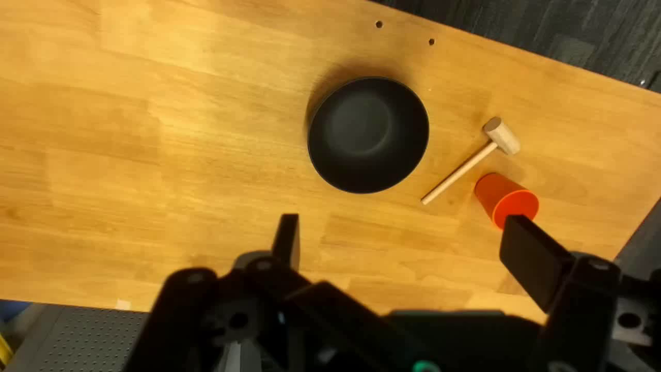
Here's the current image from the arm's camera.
Which side of the image would the cup move toward on its way to the bowl near <367, 173>, the left or the right? left
Is the 10 inches opening of the gripper too small for the bowl near <367, 173>? True or false? false
